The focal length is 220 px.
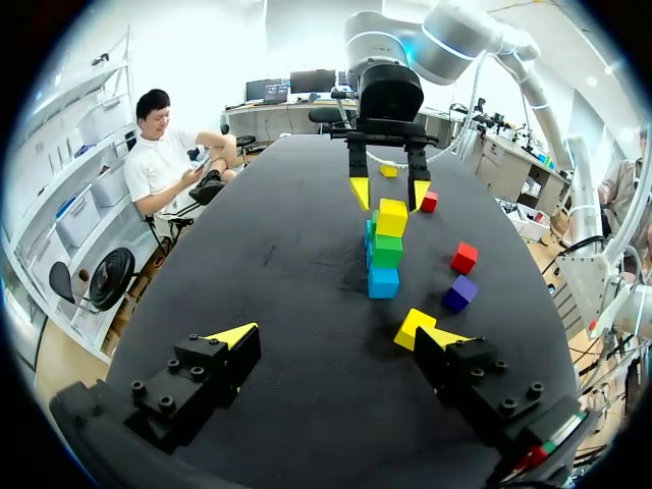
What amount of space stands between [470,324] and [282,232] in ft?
0.98

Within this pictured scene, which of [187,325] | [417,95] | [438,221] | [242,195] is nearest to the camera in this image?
[417,95]

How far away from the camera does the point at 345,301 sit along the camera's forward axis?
0.25 metres

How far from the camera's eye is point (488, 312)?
0.23 metres

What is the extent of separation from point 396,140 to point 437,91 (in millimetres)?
2953

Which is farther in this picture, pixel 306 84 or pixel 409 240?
pixel 306 84

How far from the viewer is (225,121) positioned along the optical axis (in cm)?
221.2

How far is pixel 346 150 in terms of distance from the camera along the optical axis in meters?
0.61

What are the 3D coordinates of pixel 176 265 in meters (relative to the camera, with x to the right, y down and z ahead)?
(-0.249, 0.025, 0.268)

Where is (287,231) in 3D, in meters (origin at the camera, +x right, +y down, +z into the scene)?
(-0.075, -0.028, 0.330)

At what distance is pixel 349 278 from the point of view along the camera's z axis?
0.883 ft

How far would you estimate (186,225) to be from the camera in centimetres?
95.9

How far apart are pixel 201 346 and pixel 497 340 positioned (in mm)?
300

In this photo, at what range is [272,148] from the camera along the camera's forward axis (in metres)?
0.63

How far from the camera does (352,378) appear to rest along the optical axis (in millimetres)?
181

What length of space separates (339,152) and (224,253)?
18.16 inches

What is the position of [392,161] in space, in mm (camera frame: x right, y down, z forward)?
(161, -251, 561)

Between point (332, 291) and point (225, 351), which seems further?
point (332, 291)

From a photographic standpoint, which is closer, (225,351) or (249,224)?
(225,351)

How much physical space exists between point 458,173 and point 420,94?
1.592ft

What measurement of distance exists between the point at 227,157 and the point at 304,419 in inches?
48.86

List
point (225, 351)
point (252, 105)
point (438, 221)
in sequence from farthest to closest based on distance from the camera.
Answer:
point (252, 105)
point (438, 221)
point (225, 351)

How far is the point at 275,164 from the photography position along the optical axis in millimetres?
527
